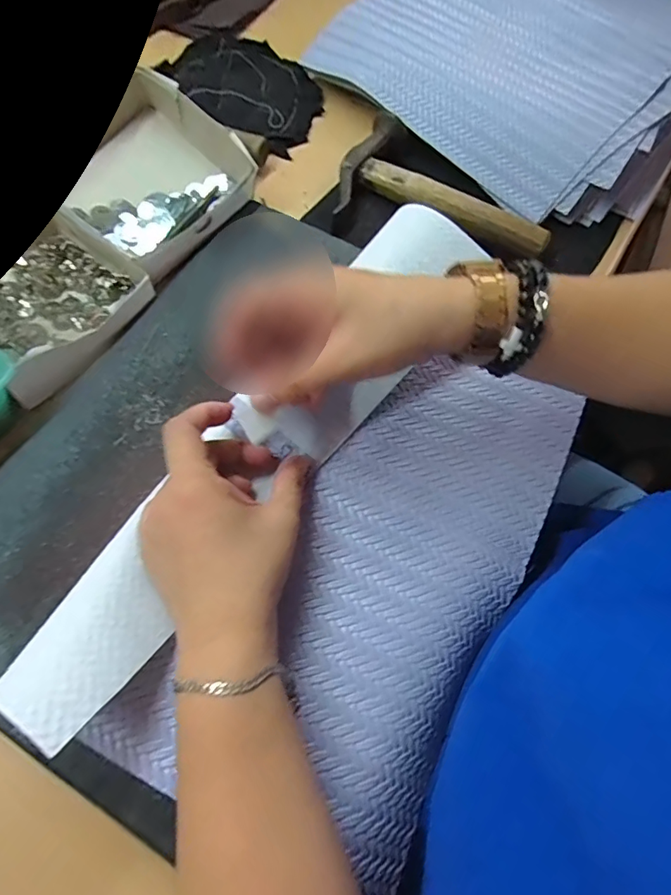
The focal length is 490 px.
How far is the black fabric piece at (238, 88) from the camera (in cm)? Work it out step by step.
Edge pixels: (187, 45), (311, 128)
Real span parallel to the image plane ≈ 15.7 cm
Span in the image = √((311 - 187)² + (128 - 45)²) = 149 px
Distance from the camera = focal length × real span / span in the image = 490 × 15.7 / 149 = 51.6 cm
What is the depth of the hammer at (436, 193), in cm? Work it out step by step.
Edge pixels: (339, 183), (549, 232)
Real span parallel to the image plane ≈ 19.8 cm
Span in the image = √((549 - 339)² + (232 - 183)²) = 216 px
Distance from the camera = focal length × real span / span in the image = 490 × 19.8 / 216 = 44.9 cm
